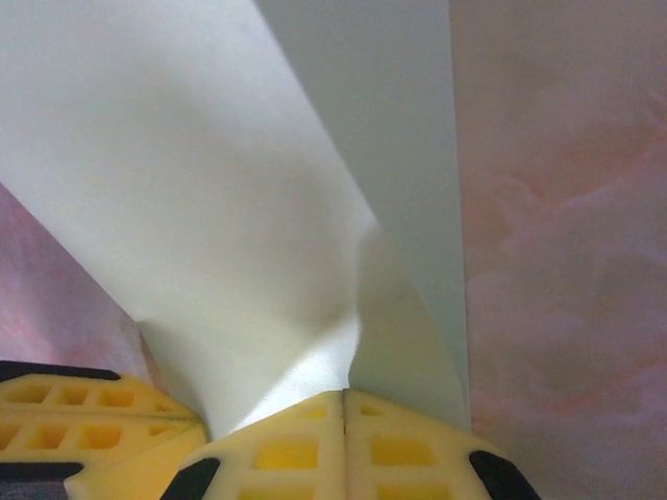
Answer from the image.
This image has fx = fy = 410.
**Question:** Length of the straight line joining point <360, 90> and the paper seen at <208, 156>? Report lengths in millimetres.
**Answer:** 39

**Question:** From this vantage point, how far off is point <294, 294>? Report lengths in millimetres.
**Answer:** 89

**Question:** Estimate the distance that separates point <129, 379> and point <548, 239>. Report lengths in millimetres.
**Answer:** 137

